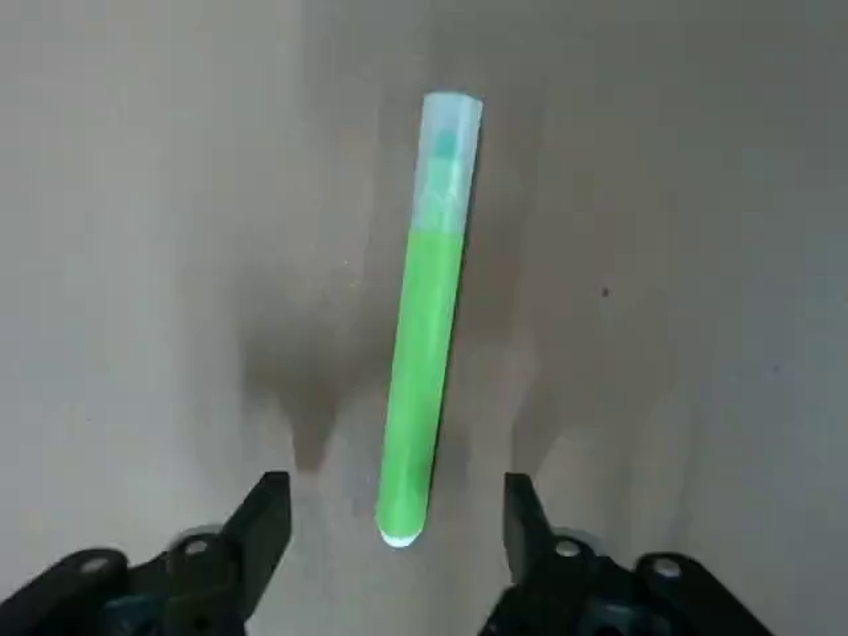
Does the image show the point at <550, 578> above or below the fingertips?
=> below
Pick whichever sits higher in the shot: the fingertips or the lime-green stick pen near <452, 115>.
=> the lime-green stick pen near <452, 115>
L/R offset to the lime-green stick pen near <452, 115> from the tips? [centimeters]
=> right 1.5 centimeters
